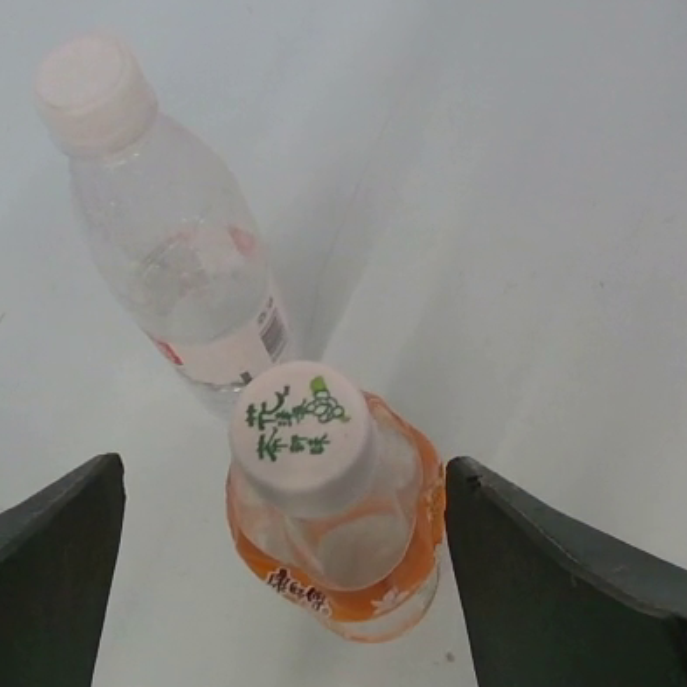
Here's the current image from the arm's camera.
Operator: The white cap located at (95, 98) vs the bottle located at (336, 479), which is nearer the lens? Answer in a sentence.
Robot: Of the bottle located at (336, 479) and the white cap located at (95, 98), the one nearer the lens is the bottle.
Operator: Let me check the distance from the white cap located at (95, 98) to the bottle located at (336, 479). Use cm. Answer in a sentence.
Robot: The straight-line distance between the white cap located at (95, 98) and the bottle located at (336, 479) is 13.1 cm.
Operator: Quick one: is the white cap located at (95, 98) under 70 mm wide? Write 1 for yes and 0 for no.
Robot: 1
